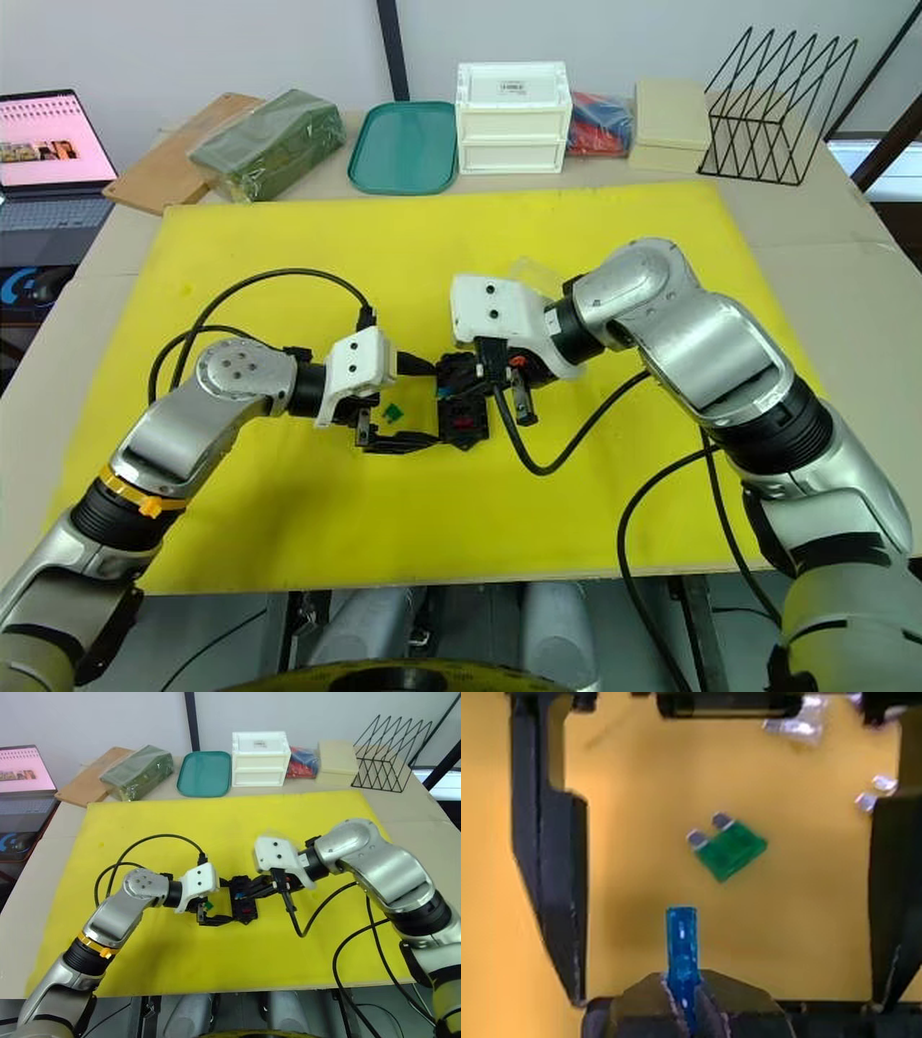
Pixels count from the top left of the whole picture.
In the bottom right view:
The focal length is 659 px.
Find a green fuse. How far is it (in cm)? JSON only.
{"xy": [726, 852], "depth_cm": 19.5}
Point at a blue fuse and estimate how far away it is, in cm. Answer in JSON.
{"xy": [679, 951], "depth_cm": 10.2}
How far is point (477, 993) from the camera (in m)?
0.18
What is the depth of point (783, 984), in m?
0.18
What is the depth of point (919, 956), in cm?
15.2
